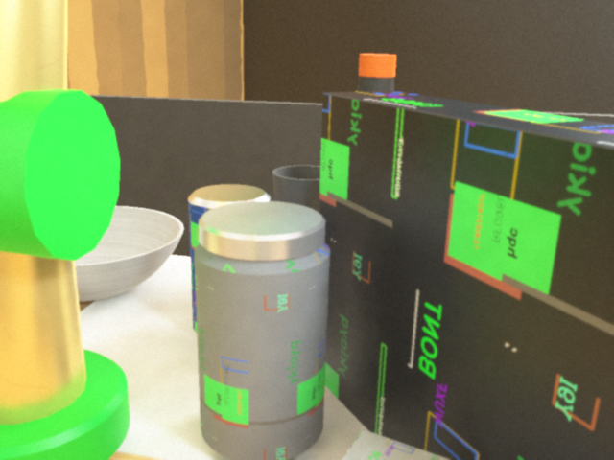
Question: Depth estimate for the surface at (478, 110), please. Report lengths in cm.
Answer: The surface at (478, 110) sits about 31.2 cm away.

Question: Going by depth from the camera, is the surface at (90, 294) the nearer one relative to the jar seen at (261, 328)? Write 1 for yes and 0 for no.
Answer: 0

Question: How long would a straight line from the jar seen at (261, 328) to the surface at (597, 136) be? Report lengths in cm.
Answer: Straight line: 18.7 cm.

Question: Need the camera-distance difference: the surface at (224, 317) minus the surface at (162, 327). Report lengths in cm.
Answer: Around -19.6 cm, I think.

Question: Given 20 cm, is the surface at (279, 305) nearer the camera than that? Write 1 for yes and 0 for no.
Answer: 0

